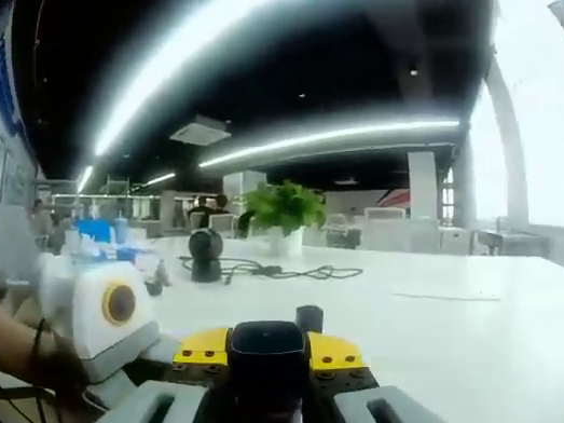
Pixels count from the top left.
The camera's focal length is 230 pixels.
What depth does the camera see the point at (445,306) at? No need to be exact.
It's about 0.32 metres away.
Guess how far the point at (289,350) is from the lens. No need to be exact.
It's 0.08 metres away.
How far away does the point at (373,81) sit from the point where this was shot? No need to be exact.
Somewhere near 2.33 metres.
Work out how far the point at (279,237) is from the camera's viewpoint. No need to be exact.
Its depth is about 0.91 metres.
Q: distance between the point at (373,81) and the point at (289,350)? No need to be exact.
About 3.03 metres apart.
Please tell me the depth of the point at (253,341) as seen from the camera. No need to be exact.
0.08 metres, roughly.
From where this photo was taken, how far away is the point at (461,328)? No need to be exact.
Roughly 0.24 metres.
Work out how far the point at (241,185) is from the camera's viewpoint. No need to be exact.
Close to 4.65 metres.
